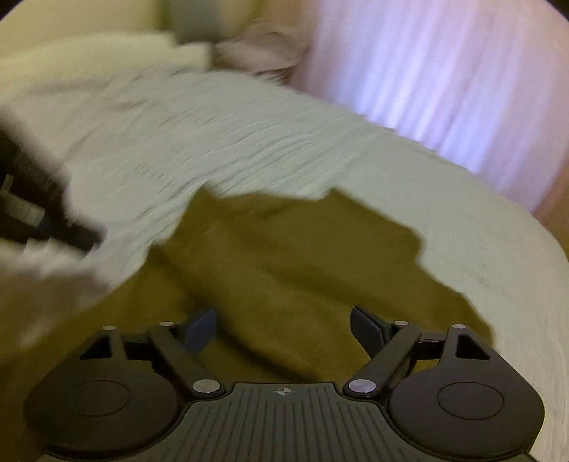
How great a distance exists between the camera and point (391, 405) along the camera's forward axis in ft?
0.16

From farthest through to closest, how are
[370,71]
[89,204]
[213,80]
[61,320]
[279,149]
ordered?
[370,71] → [213,80] → [279,149] → [89,204] → [61,320]

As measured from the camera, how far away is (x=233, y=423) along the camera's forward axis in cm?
4.6

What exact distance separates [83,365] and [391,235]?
348 mm

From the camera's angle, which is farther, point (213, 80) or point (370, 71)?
point (370, 71)

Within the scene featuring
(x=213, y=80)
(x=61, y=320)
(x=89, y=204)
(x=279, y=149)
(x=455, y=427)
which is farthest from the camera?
(x=213, y=80)

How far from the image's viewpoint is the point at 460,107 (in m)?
0.96

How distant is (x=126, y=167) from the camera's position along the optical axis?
1.071 feet

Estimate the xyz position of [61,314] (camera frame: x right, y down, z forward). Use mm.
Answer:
(-176, 52, 158)

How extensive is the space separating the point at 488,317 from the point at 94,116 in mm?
782

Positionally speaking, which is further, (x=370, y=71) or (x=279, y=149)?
(x=370, y=71)

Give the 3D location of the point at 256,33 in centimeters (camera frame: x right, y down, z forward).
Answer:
(-13.4, -125.5, 117.0)

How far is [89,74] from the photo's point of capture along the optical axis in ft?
1.99

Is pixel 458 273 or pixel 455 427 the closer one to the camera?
pixel 455 427

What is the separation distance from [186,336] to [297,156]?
16.89 inches

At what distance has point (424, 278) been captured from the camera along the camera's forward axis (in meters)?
0.29

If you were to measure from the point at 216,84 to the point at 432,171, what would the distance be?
746mm

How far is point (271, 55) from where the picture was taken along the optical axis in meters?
1.17

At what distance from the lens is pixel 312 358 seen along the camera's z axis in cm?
19.2

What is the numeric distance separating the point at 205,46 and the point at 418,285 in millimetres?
1439

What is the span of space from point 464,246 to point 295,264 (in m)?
0.33

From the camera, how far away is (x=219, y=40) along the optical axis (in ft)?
3.54

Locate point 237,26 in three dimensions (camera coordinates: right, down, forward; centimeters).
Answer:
(-26.1, -138.3, 120.4)
